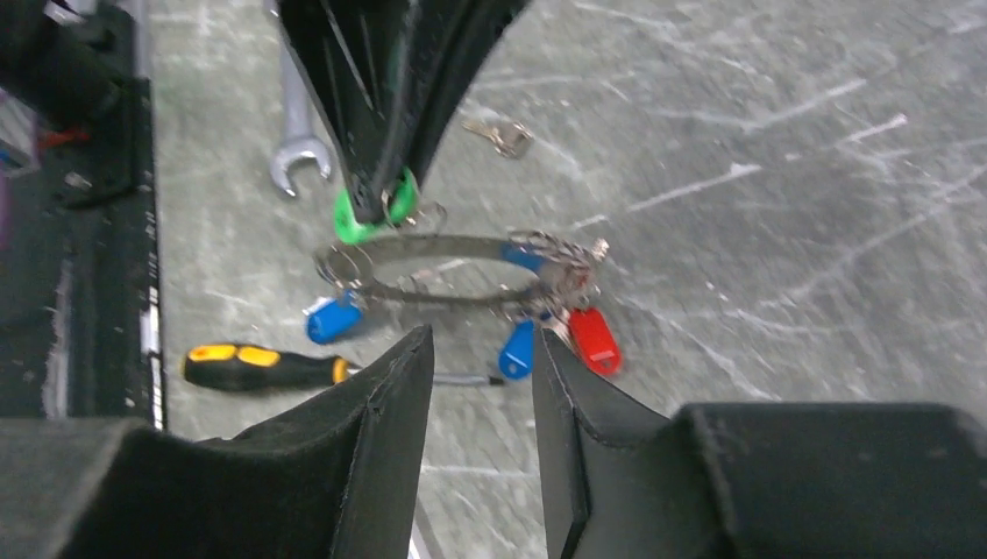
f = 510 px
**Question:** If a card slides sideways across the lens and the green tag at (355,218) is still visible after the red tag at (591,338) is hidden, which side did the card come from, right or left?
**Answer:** Right.

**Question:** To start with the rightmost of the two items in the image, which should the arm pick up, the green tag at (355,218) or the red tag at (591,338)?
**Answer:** The red tag.

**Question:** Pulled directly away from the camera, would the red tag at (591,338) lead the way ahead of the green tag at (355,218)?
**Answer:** Yes.

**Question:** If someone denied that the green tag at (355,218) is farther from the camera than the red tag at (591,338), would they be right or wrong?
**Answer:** Right.

